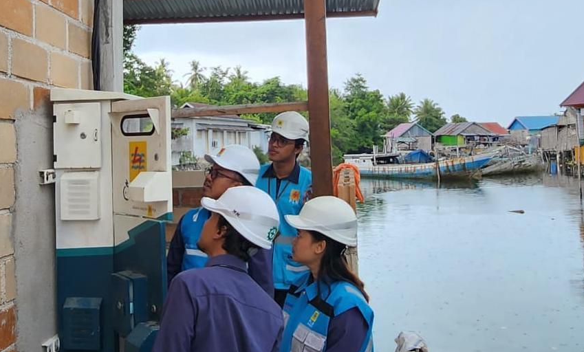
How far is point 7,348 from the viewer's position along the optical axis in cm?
218

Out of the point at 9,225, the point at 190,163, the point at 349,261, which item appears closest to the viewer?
the point at 9,225

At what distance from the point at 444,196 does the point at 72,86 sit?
30581mm

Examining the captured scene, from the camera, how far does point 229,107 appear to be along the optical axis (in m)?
3.39

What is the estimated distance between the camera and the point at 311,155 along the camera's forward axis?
331 centimetres

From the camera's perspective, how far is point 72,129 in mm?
2439

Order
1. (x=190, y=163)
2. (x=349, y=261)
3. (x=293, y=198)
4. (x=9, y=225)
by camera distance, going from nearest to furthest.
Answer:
(x=9, y=225) → (x=293, y=198) → (x=349, y=261) → (x=190, y=163)

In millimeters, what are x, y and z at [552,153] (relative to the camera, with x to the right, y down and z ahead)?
(20431, -1751, 45353)

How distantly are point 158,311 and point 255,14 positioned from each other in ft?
13.4

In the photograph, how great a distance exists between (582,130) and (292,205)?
26575 mm

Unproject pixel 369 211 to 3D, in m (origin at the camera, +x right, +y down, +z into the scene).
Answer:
(3.27, 1.50, 24.68)

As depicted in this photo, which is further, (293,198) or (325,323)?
(293,198)

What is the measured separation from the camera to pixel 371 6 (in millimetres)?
5310

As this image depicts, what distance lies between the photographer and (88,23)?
2.79 meters

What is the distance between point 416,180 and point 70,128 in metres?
43.3

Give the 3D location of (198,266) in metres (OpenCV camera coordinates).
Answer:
(-0.44, 0.43, 2.76)

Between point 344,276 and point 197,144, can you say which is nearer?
point 344,276

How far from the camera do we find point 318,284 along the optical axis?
8.09 feet

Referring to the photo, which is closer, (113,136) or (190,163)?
(113,136)

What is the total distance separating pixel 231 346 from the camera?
5.87ft

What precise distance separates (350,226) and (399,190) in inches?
1361

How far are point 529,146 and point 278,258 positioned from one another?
55.0 meters

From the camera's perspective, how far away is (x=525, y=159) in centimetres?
4573
